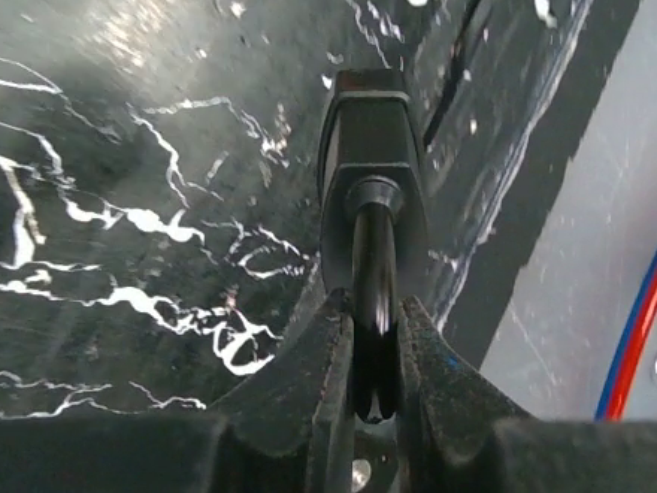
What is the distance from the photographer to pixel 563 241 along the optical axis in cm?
44.3

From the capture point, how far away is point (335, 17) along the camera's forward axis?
0.993 feet

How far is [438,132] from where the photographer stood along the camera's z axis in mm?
361

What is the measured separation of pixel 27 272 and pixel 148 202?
0.172ft

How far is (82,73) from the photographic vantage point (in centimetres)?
24.9

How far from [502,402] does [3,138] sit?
8.57 inches

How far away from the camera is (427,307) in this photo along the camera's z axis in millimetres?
384

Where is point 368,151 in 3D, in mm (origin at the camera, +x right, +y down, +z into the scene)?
(9, -21, 142)

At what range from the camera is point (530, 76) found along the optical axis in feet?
1.28

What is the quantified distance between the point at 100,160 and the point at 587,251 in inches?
13.68

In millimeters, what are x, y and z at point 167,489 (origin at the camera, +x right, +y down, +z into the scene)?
(-8, 12, 33)

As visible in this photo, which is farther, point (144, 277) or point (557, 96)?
point (557, 96)

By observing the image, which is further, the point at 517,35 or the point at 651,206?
the point at 651,206

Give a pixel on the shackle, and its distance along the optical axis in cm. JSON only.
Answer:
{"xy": [371, 289], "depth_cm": 12.4}

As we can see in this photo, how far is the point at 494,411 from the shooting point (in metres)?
0.08

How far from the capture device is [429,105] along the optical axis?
35.3 centimetres

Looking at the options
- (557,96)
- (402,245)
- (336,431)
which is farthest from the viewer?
(557,96)

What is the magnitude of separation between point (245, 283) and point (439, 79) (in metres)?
0.15
